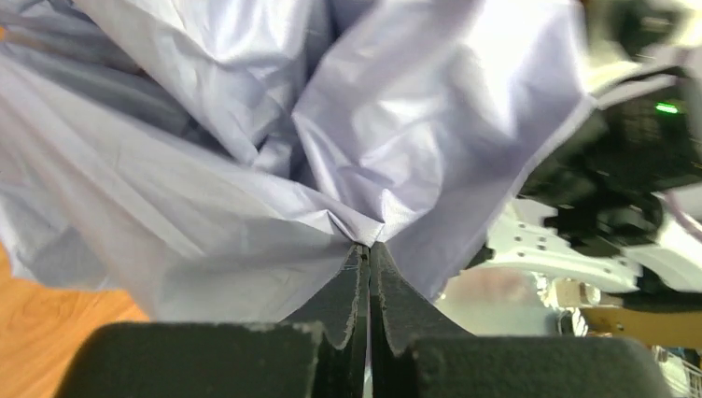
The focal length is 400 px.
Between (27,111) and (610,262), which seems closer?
(27,111)

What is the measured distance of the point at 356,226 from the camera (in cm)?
13.5

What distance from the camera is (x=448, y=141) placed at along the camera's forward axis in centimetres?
14.3

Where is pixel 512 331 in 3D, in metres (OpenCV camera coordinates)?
(0.293, 0.240, 0.714)

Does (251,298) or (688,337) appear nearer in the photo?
(251,298)

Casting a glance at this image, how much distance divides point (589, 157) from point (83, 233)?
0.266 meters

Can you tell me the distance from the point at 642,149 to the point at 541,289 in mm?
654

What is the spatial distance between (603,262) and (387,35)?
439 millimetres

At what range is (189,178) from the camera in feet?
0.431

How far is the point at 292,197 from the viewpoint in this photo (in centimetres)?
13.4

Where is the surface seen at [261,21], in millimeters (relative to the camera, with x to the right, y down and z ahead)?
(-28, -56, 130)

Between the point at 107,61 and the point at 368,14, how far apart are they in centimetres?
9.1

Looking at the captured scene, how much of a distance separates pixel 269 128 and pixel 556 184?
0.663 ft

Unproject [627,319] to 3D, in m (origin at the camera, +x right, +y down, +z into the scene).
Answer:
(1.852, 0.810, 2.571)

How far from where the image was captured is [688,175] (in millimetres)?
213

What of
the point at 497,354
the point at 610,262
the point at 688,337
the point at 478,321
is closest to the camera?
the point at 497,354

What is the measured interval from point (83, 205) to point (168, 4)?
73 millimetres

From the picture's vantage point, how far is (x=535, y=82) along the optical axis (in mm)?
138

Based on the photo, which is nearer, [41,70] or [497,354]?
[497,354]

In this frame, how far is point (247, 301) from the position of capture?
0.151 m

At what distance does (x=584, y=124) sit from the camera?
0.238m

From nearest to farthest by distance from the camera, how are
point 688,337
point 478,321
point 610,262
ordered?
point 610,262, point 478,321, point 688,337

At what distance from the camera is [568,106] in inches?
5.36
